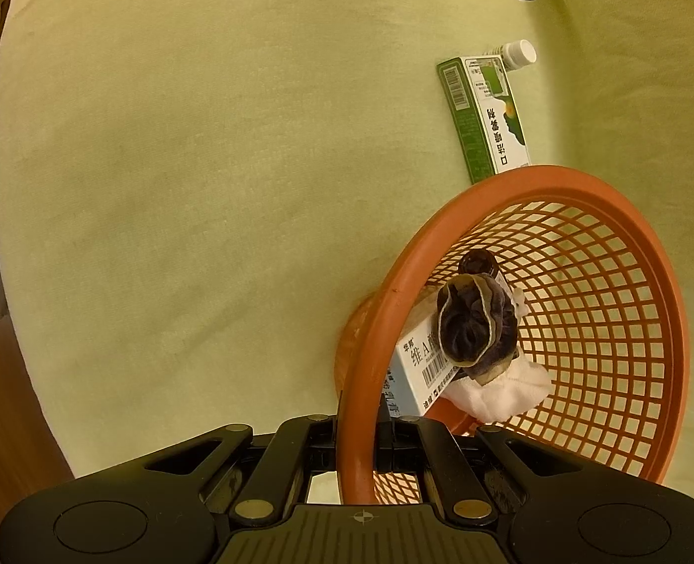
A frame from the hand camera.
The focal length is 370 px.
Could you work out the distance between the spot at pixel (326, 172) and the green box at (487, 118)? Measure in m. Approx. 0.139 m
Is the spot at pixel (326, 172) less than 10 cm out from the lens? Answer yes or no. No
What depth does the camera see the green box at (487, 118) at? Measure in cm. Approx. 25.4 cm
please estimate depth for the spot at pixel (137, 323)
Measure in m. Approx. 0.176 m
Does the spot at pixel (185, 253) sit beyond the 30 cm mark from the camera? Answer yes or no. No
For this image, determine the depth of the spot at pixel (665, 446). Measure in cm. Approx. 13.4 cm
